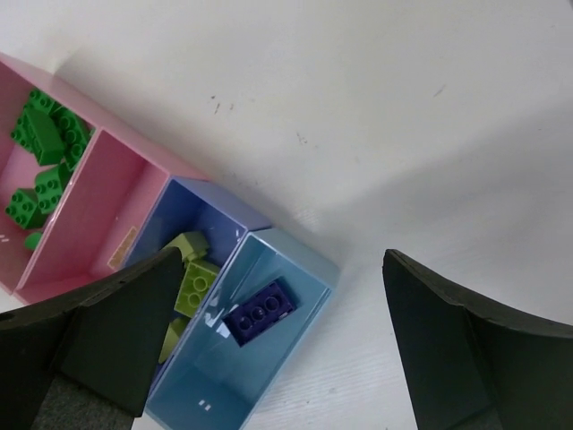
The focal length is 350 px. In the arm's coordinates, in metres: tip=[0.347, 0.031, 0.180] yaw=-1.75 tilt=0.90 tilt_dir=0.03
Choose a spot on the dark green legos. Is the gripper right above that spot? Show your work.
Dark green legos: pixel (40, 148)
Going straight down, the gripper lands at: (337, 235)
Gap right in the image: about -0.281 m
Gap up in the image: about 0.081 m
Image right, in the arm's axes = (cos(yaw), sin(yaw)) = (cos(-1.75), sin(-1.75)) = (-0.178, -0.984)
Image up, in the arm's axes = (-sin(yaw), cos(yaw)) = (0.984, -0.178)
Move = gap right * image right + gap up * image up = -0.281 * (-0.178, -0.984) + 0.081 * (0.984, -0.178) = (0.130, 0.262) m
New position = tip + move = (0.347, 0.031) + (0.130, 0.262) = (0.477, 0.293) m
Length of the move = sqrt(0.130^2 + 0.262^2) = 0.292 m
Lined up (within 0.02 m)? 0.292 >= 0.02, so no
